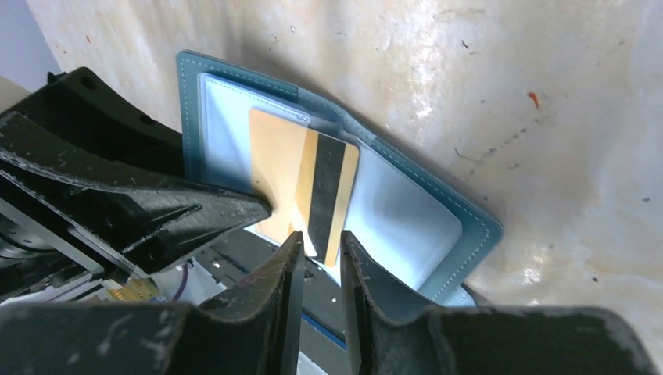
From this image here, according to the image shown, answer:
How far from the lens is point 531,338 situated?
3.1 cm

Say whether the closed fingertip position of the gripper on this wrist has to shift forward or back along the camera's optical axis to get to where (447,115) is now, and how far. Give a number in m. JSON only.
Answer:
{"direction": "back", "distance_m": 0.036}

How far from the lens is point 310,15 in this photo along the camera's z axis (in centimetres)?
13.4

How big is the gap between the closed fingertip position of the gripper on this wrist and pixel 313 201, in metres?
0.023

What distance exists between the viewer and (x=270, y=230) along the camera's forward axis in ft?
0.650

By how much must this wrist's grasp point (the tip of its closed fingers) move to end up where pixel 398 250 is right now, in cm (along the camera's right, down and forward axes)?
(3.4, 0.6, 0.1)

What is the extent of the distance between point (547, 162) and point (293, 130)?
9.5 cm

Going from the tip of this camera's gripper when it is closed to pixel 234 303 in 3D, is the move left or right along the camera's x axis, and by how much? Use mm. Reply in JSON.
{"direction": "left", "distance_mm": 17}

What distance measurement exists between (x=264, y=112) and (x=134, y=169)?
7.3 cm

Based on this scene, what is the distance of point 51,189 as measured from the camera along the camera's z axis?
0.151 m

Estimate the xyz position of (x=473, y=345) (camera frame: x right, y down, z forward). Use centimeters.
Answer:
(1.3, 1.4, 3.1)

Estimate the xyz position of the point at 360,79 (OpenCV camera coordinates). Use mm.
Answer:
(11, -43, 132)

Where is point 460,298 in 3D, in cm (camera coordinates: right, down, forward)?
(5.4, 4.6, 14.2)

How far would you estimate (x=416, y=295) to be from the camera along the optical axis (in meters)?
0.080

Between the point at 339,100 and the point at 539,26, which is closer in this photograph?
the point at 539,26

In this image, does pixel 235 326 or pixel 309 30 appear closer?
pixel 235 326

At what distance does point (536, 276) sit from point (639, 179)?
0.153 feet

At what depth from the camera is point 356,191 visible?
0.149m

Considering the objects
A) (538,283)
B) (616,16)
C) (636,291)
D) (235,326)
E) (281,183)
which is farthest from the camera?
(281,183)

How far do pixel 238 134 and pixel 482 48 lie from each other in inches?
4.41

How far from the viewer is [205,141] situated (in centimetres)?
17.5

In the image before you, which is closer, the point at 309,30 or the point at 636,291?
the point at 636,291

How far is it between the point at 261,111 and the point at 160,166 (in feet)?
0.276

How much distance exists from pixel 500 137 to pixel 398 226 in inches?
2.21

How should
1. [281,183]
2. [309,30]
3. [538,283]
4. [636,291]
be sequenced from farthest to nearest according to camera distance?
[281,183], [309,30], [538,283], [636,291]

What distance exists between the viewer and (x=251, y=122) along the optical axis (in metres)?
0.155

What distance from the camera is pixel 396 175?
0.132m
